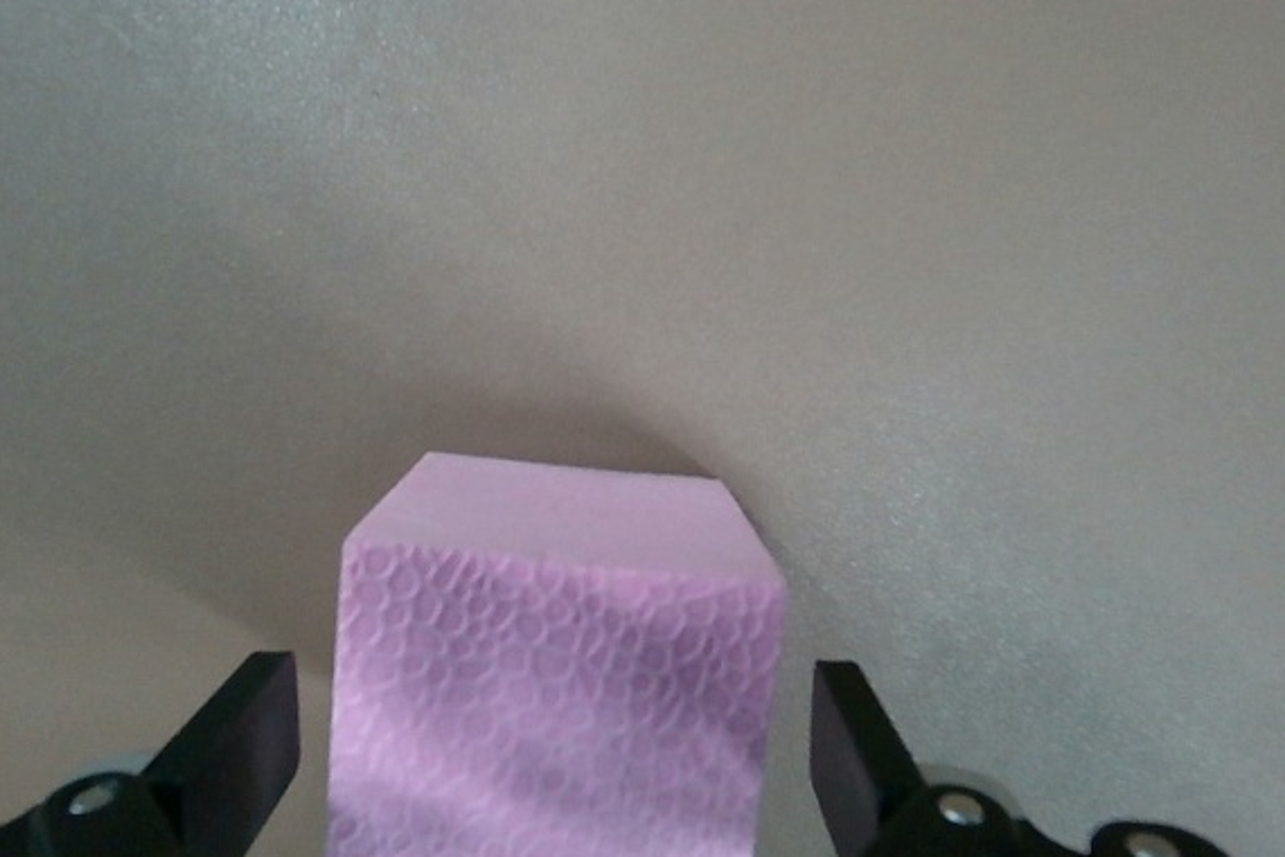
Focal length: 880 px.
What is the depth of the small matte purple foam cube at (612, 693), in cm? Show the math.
Real span ≈ 5.9 cm
Endpoints: (337, 675), (766, 704)
Apparent span = √((766 - 337)² + (704 - 675)²) = 430 px
Depth = focal length × real span / apparent span = 880 × 5.9 / 430 = 12.1 cm
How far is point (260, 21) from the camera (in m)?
0.17
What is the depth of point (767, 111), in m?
0.17
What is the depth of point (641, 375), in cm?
17.7
